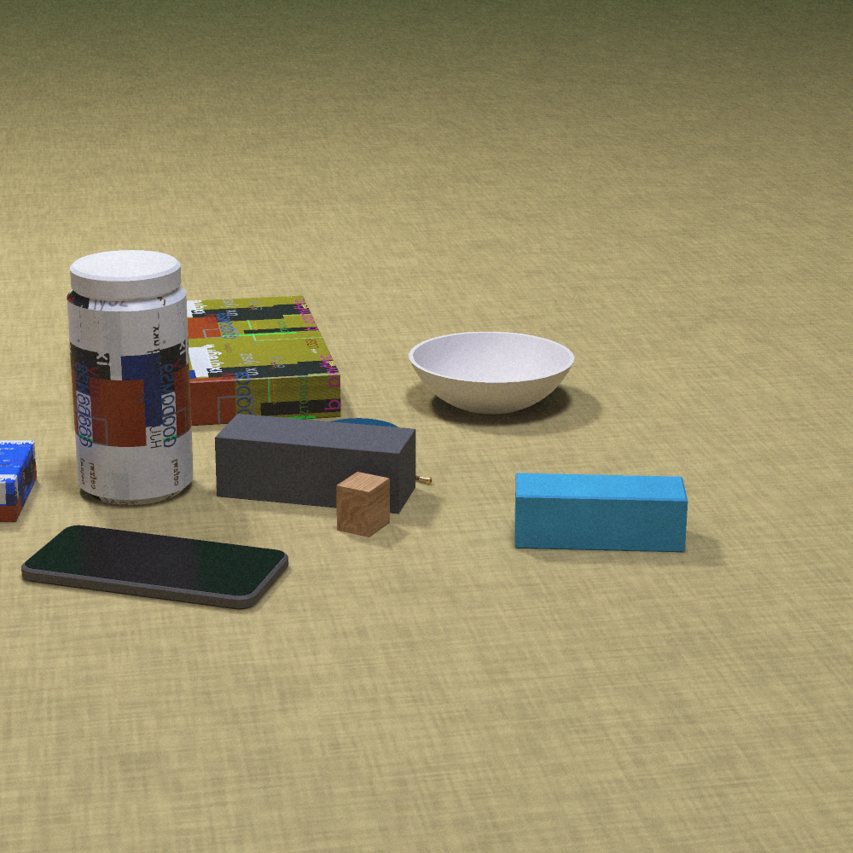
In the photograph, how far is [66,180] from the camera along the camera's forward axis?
2.030 meters

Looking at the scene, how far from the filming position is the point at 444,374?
4.521 ft

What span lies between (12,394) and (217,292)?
299 millimetres

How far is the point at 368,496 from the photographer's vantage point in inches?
43.93

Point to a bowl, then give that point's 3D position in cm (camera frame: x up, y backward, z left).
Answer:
(490, 366), at (4.5, -139.4, -4.8)

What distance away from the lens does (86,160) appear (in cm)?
212.5

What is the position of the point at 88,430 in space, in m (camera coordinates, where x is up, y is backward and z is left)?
(-0.002, -1.155, 0.209)

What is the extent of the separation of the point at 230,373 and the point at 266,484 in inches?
6.39

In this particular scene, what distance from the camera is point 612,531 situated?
110.3cm

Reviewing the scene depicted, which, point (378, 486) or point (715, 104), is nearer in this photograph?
point (378, 486)

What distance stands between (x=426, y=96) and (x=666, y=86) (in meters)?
0.347

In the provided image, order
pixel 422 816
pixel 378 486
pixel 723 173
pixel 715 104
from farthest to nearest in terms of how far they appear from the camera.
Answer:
pixel 715 104, pixel 723 173, pixel 378 486, pixel 422 816

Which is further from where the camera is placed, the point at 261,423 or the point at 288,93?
the point at 288,93

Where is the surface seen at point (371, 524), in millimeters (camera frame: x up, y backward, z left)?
(-59, -1124, 33)

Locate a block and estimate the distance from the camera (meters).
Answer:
[600,513], 1.100 meters

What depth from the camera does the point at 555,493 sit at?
1.102m

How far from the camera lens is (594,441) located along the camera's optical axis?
1.282 m

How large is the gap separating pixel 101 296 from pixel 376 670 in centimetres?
30.8

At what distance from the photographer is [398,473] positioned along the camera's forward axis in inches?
45.27
